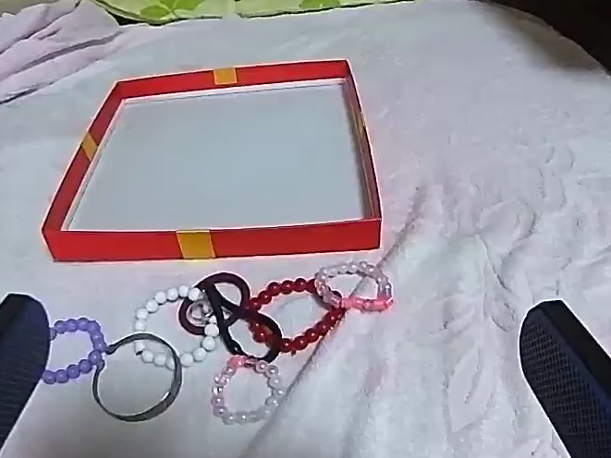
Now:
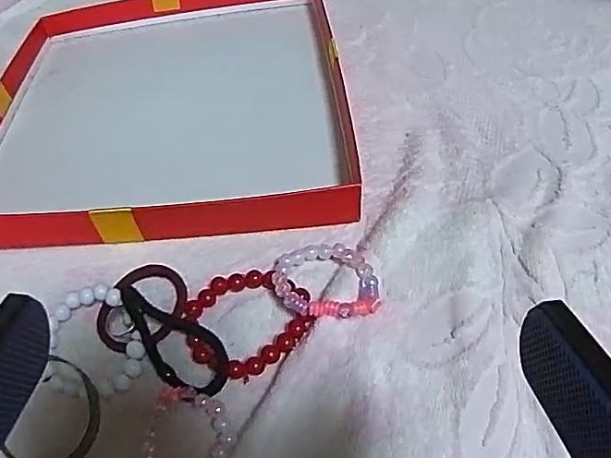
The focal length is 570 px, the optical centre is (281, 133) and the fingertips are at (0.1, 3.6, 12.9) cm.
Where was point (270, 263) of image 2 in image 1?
[312, 274]
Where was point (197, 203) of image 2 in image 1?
[259, 228]
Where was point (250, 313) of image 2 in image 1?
[297, 308]
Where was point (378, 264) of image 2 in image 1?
[392, 276]
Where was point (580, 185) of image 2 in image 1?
[550, 225]
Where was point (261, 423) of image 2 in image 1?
[304, 382]
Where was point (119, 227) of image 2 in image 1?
[197, 244]
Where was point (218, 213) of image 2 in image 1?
[274, 237]
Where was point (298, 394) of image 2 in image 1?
[331, 363]
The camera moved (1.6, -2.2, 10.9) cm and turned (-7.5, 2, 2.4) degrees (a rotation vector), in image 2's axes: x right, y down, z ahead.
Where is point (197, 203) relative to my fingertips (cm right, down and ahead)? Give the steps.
Same point in image 1: (259, 228)
Lens distortion: small
Corrected for the turn = (259, 228) rotated by (7.5, -2, -2.4) degrees = (242, 154)
Shift in y = 154 − 203 = -49 px
Pixels from centre = 154 − 133 = 21 px
Depth = (focal length × move down − pixels from centre × move ahead) / shift = (570 × (-2.2) − 21 × 10.9) / (-49) = (-1254 − 228.9) / (-49) = -1482.9 / (-49) = 30.3 cm
Right of the camera = (x − centre x) × depth / focal length = (197 − 281) × 30.3 / 570 = -4.5 cm
Down from the camera = (y − centre y) × depth / focal length = (203 − 133) × 30.3 / 570 = 3.7 cm
From the fingertips = (right, down, depth) − fingertips = (-4.5, 3.7, 30.3) − (0.1, 3.6, 12.9) = (-4.6, 0.1, 17.4) cm
If I closed now, would that point be between the fingertips? no
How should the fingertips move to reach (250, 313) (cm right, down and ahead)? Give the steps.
Same point in image 1: (297, 308)
Lens distortion: small
Corrected for the turn = (297, 308) rotated by (7.5, -2, -2.4) degrees = (282, 229)
Shift in y = 229 − 313 = -84 px
Pixels from centre = 229 − 133 = 96 px
Depth = (focal length × move down − pixels from centre × move ahead) / shift = (570 × (-2.2) − 96 × 10.9) / (-84) = (-1254 − 1046.4) / (-84) = -2300.4 / (-84) = 27.4 cm
Right of the camera ≈ -1.6 cm
Down from the camera ≈ 9.0 cm
From the fingertips = (right, down, depth) − fingertips = (-1.6, 9.0, 27.4) − (0.1, 3.6, 12.9) = (-1.7, 5.4, 14.5) cm
If I closed now, would that point be between the fingertips? no
